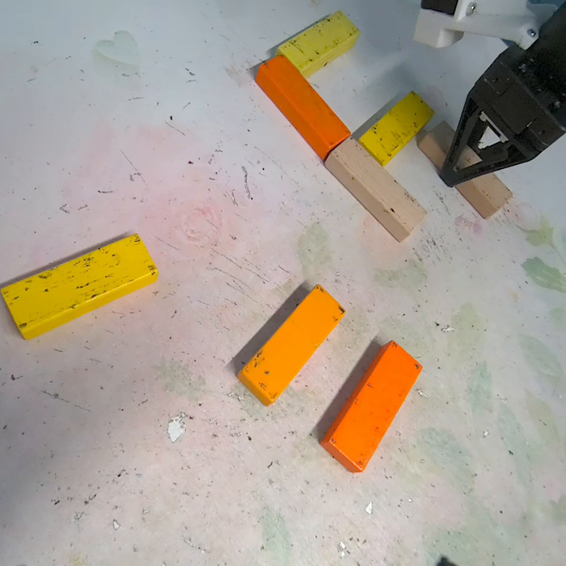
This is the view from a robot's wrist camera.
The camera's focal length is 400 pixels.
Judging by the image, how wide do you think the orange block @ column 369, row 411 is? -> about 0.032 m
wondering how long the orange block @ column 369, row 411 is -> about 0.089 m
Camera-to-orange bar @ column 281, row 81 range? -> about 0.323 m
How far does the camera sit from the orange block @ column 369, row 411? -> about 0.266 m
